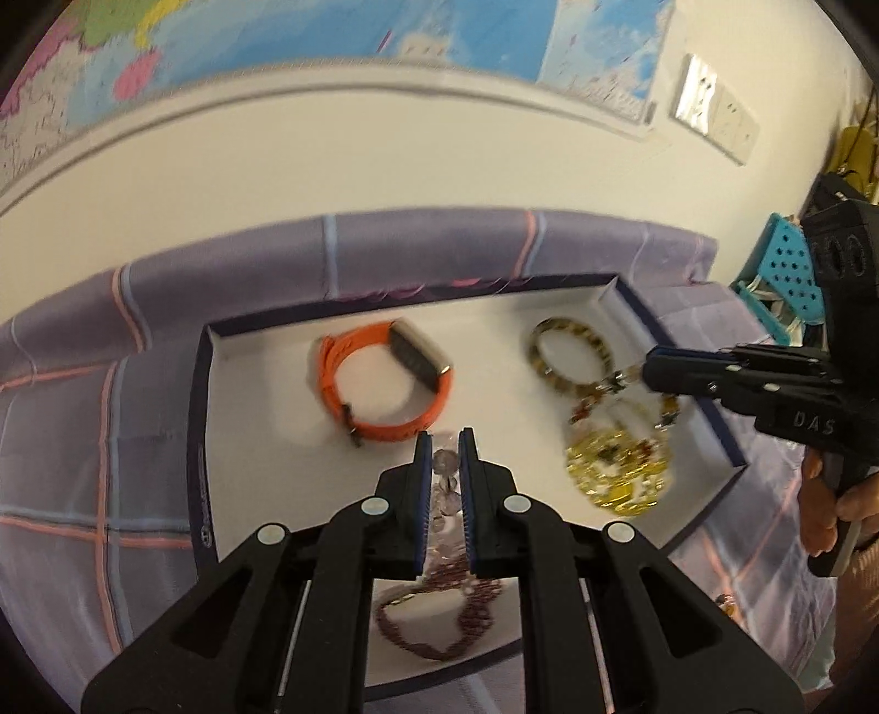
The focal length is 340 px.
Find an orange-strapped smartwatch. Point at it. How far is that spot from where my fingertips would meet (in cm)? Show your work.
Where the fingertips would meet: pixel (441, 442), depth: about 13.1 cm
Orange-strapped smartwatch: pixel (410, 345), depth: about 17.6 cm
Ahead = object depth - fingertip depth = 17.6 - 13.1 = 4.5 cm
Right of the fingertips: about -1.6 cm
Down from the fingertips: about -3.9 cm
Straight-line distance = sqrt(ahead^2 + right^2 + down^2) = sqrt(4.5^2 + (-1.6)^2 + (-3.9)^2) = 6.2 cm
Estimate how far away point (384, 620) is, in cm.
10.5
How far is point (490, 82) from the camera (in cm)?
17.7
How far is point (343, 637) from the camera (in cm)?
4.0
